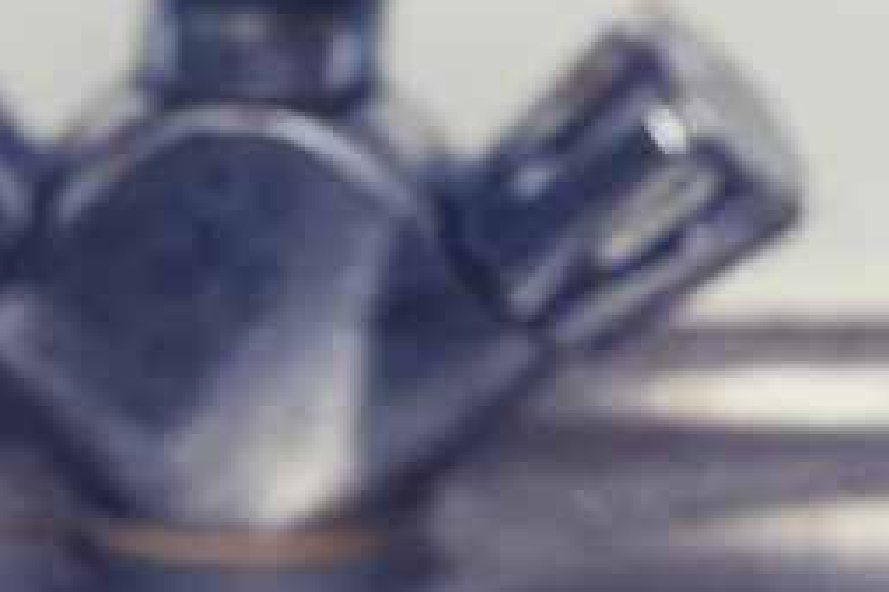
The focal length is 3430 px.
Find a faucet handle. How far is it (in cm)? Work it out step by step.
Position in the image: (624, 187)
Endpoints: (491, 285), (754, 96)
Apparent size = sqrt((754 - 491)**2 + (285 - 96)**2) = 324 px
Physical size ~ 5.1 cm
Distance from the camera = focal length * physical size / apparent size = 3430 * 5.1 / 324 = 54.0 cm
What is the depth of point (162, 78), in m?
0.552
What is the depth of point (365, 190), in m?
0.545
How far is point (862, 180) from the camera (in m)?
0.645
